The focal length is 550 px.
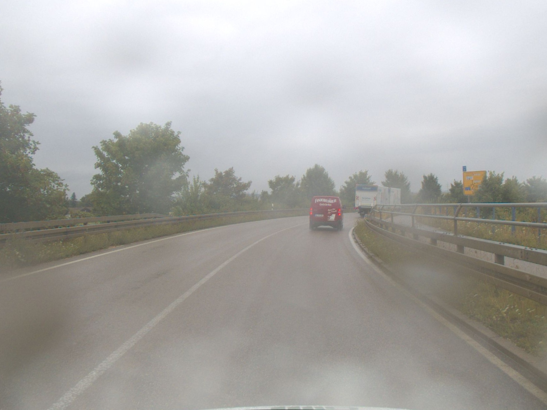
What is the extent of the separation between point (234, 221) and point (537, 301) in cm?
3074

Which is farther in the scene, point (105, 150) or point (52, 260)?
point (105, 150)

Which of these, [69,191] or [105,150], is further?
[105,150]

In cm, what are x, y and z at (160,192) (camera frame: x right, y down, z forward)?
(-640, -67, 3153)

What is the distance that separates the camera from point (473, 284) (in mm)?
9119

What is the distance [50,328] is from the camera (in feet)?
21.8

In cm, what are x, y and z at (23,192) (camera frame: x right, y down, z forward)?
(-775, -36, 1732)

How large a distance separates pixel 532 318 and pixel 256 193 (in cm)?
5927

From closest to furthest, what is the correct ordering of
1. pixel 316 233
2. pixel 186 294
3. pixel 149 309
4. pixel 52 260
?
1. pixel 149 309
2. pixel 186 294
3. pixel 52 260
4. pixel 316 233

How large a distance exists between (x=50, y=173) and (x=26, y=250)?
8054mm

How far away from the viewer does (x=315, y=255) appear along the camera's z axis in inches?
655

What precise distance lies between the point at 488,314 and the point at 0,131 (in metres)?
16.0

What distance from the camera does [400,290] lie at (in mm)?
10049

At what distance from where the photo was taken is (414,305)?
27.9 feet

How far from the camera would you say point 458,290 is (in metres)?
8.42

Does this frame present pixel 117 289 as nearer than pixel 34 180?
Yes

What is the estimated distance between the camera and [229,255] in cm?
1594

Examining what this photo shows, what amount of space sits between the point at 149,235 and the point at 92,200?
39.3 ft

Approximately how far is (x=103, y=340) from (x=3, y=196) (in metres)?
13.7

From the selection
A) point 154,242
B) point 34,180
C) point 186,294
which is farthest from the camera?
point 154,242

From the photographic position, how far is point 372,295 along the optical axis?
9.41 metres

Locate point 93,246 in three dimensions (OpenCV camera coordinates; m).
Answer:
(-5.24, 1.14, 16.20)

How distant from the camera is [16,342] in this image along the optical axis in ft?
20.0
